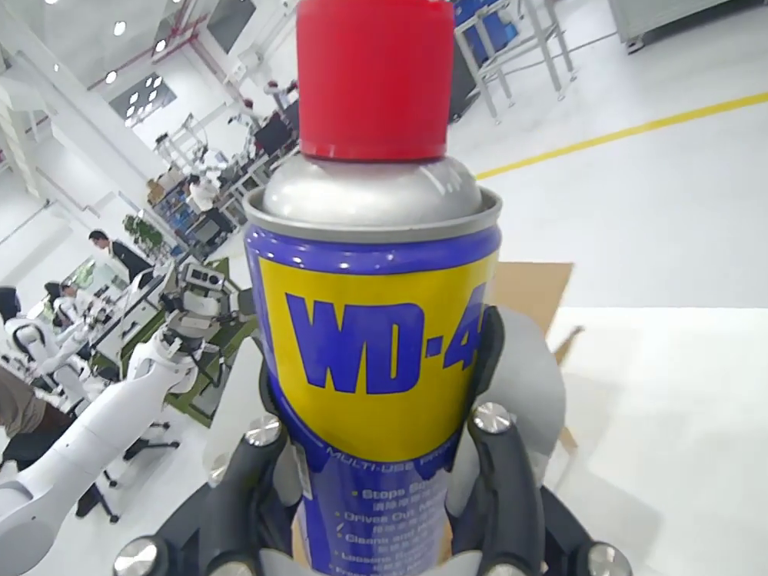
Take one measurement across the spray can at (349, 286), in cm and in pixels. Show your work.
Actual size ≈ 5.4 cm
Opposite edges: (254, 286), (487, 286)
Size in pixels = 487 - 254 = 233 px
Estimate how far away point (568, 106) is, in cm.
268.6
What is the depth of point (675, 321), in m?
0.46
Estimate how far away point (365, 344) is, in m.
0.08
